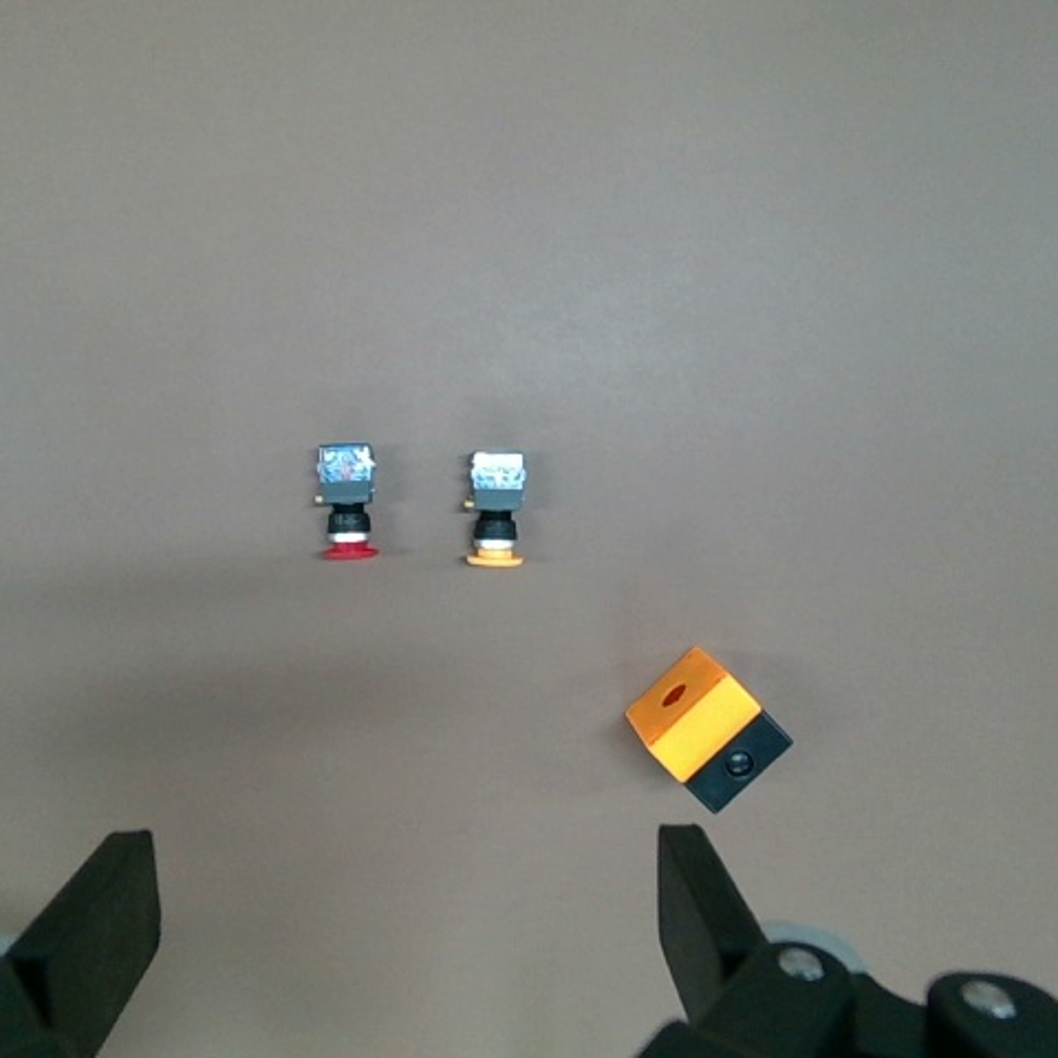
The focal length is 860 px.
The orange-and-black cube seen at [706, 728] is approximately 9cm in width.
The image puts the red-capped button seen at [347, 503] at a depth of 57cm.
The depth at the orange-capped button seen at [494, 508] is 57cm.
